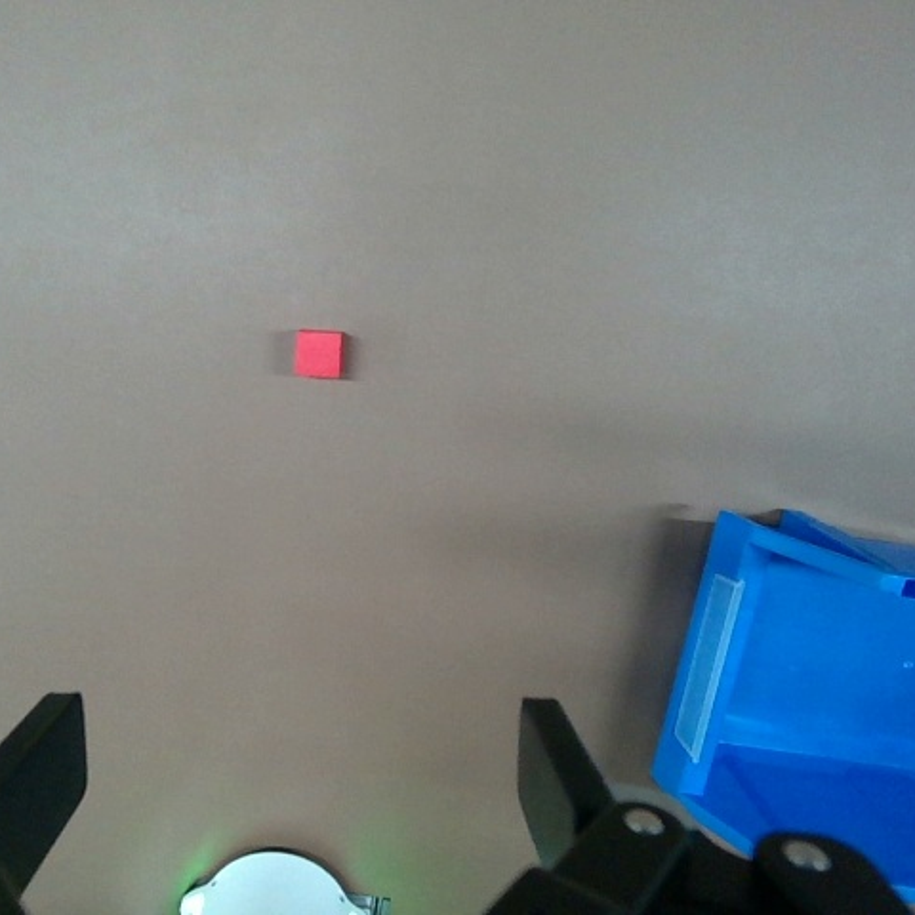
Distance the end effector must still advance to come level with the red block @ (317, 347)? 16.4 in
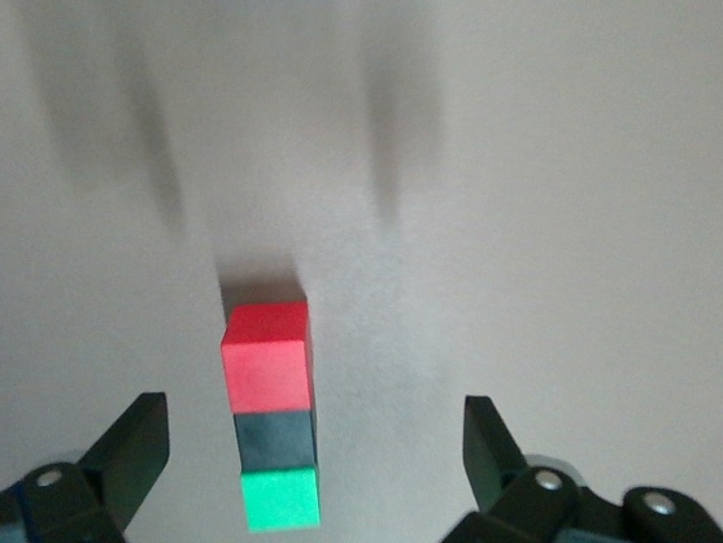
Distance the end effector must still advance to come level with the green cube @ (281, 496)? 0.7 in
